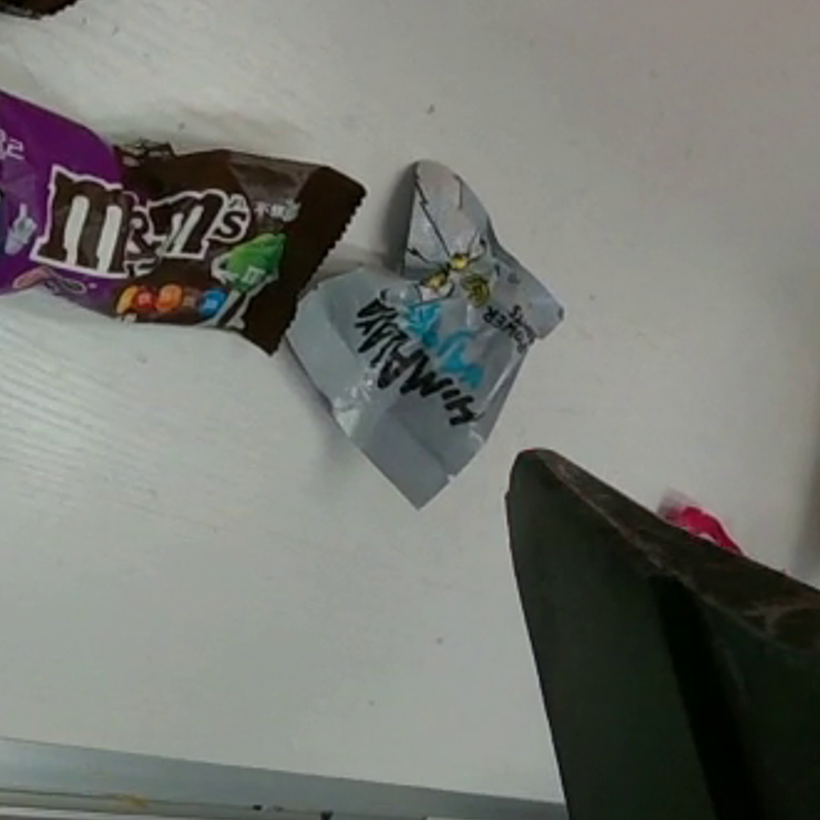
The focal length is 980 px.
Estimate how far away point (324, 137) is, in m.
0.300
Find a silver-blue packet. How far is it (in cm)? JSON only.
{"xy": [416, 349], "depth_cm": 32.6}
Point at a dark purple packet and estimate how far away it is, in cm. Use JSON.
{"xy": [145, 234], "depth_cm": 25.0}
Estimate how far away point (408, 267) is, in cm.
31.8
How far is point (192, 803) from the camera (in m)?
0.372
